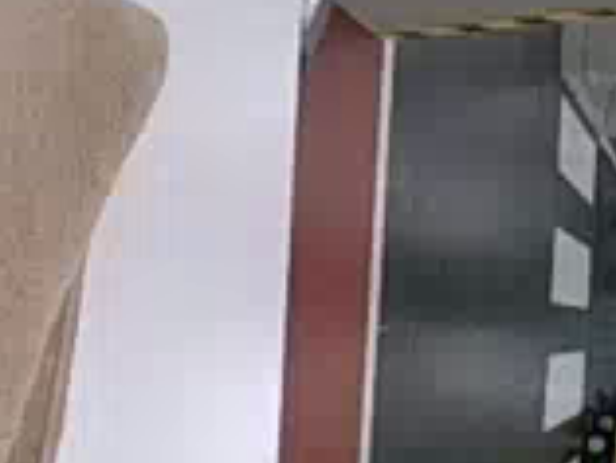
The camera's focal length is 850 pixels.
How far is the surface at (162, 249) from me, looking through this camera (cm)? 39.5 centimetres
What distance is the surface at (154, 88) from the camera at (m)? 0.343 metres
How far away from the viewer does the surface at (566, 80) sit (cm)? 664.2 centimetres
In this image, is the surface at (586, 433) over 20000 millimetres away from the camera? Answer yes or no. No
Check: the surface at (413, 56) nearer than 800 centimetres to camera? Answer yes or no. Yes
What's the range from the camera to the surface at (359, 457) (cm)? 306.9 centimetres
